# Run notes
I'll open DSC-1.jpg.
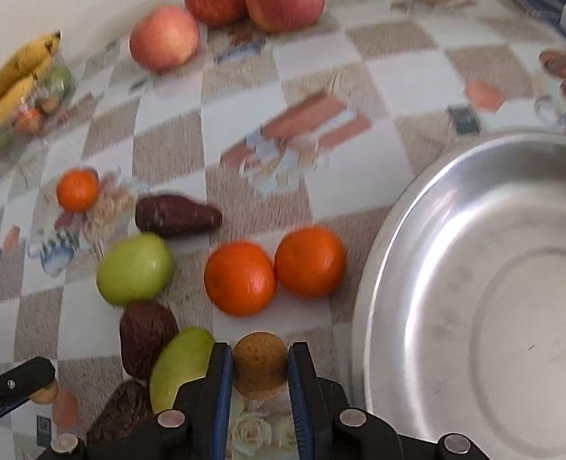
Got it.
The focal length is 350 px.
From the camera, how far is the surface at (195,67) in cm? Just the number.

30.8

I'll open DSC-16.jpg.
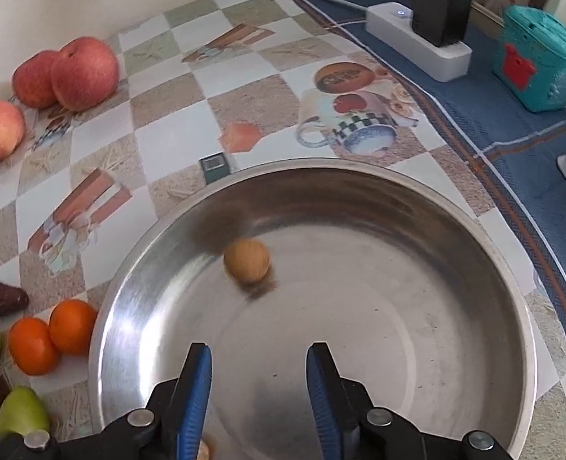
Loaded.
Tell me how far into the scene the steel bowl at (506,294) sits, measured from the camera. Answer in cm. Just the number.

15.5

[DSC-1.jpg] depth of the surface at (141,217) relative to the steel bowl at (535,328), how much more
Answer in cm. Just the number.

5.9

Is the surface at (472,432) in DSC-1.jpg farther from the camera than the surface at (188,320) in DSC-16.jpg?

no

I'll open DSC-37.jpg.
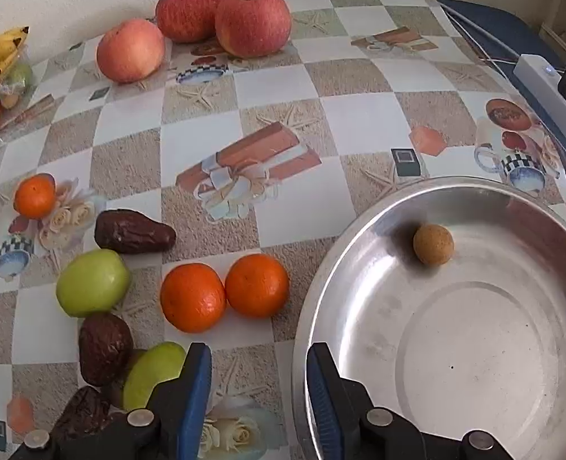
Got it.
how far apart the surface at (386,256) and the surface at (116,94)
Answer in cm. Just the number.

30.0

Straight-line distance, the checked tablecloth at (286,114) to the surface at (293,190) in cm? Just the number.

7.1

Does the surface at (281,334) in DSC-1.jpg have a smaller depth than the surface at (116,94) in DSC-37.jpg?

yes

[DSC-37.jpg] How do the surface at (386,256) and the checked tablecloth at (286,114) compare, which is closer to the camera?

surface at (386,256)

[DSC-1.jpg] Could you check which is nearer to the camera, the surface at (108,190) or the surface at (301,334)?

surface at (301,334)

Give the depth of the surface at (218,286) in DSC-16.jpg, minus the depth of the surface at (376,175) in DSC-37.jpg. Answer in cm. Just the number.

-4.0

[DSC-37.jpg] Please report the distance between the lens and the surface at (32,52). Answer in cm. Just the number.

37.2

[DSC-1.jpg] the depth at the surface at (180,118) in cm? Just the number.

26.8

